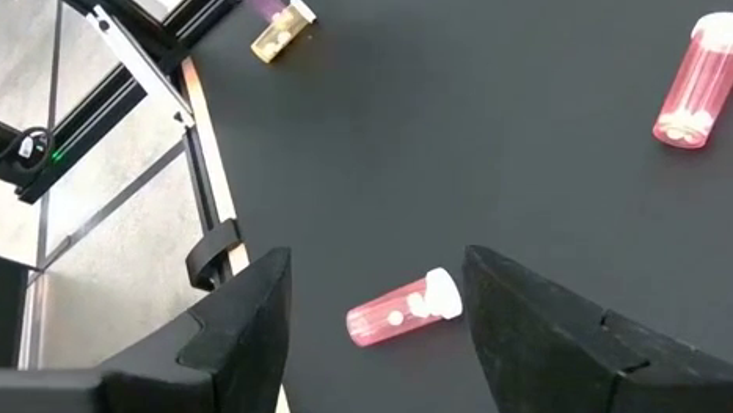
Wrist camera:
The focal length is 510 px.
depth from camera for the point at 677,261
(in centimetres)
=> 24.3
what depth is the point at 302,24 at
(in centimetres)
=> 45.0
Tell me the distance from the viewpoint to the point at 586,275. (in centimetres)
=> 26.0
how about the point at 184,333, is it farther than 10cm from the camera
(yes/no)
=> No
